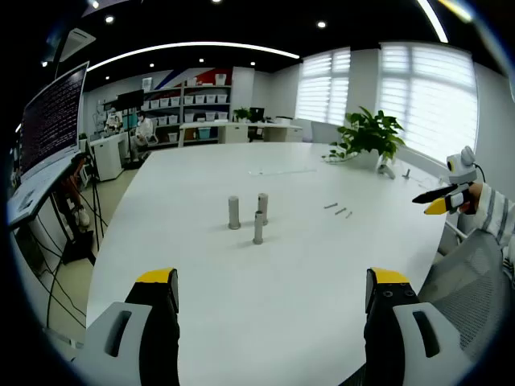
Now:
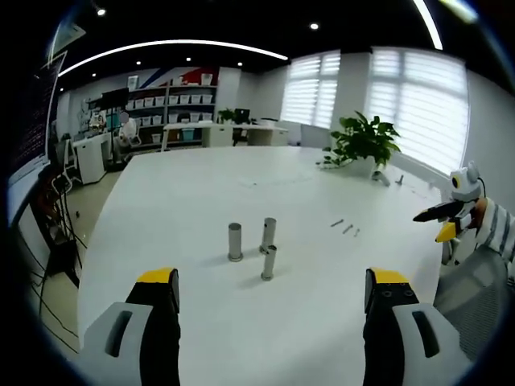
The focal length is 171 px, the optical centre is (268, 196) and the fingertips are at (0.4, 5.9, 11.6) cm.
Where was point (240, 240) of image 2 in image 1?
[238, 211]
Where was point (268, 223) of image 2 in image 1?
[261, 198]
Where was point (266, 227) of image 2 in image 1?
[260, 200]
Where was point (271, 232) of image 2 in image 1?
[264, 206]
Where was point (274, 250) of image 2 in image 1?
[267, 222]
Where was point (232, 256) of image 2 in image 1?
[231, 225]
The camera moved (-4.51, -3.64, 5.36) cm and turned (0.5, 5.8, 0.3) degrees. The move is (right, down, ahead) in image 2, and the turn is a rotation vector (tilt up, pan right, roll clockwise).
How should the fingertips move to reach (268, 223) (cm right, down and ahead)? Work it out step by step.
Same point in image 1: (261, 198)
Lens distortion: small
Corrected for the turn = (261, 198) rotated by (-0.5, -5.8, -0.3) degrees = (244, 200)
Shift in x = 244 - 268 = -24 px
Pixels from centre = 244 - 268 = -24 px
Depth = (focal length · move right - pixels from centre · move ahead) / shift = (171 · (-4.51) - (-24) · 5.36) / (-24) = (-771.21 - (-128.64)) / (-24) = -642.57 / (-24) = 26.8 cm
Right of the camera = (x - centre x) · depth / focal length = (268 - 268) · 26.8 / 171 = 0.0 cm
Down from the camera = (y - centre y) · depth / focal length = (223 - 196) · 26.8 / 171 = 4.2 cm
Offset = (right, down, depth) - fingertips = (0.0, 4.2, 26.8) - (0.4, 5.9, 11.6) = (-0.4, -1.7, 15.2) cm
Between the fingers? no
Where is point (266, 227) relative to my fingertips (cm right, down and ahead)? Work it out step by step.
Same point in image 1: (260, 200)
Lens distortion: small
Corrected for the turn = (260, 200) rotated by (-0.5, -5.8, -0.3) degrees = (243, 202)
Shift in y = 202 - 227 = -25 px
Pixels from centre = 202 - 196 = 6 px
Depth = (focal length · move down - pixels from centre · move ahead) / shift = (171 · (-3.64) - 6 · 5.36) / (-25) = (-622.44 - 32.16) / (-25) = -654.6 / (-25) = 26.2 cm
Right of the camera = (x - centre x) · depth / focal length = (266 - 268) · 26.2 / 171 = -0.3 cm
Down from the camera = (y - centre y) · depth / focal length = (227 - 196) · 26.2 / 171 = 4.7 cm
Offset = (right, down, depth) - fingertips = (-0.3, 4.7, 26.2) - (0.4, 5.9, 11.6) = (-0.7, -1.2, 14.6) cm
Between the fingers? no
